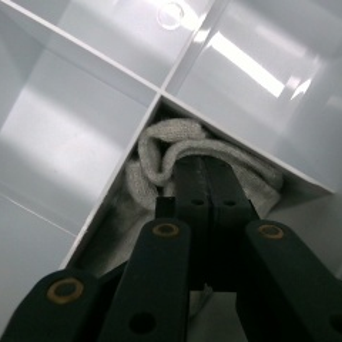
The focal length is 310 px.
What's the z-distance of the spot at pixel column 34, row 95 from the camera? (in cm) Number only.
13.9
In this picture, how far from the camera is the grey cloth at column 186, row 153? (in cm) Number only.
9.9
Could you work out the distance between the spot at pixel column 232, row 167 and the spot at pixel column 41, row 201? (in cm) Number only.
9.0
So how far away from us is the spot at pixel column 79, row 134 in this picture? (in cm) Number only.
14.1
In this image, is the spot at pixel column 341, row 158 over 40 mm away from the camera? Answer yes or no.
yes
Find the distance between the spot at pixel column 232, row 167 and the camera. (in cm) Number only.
10.2
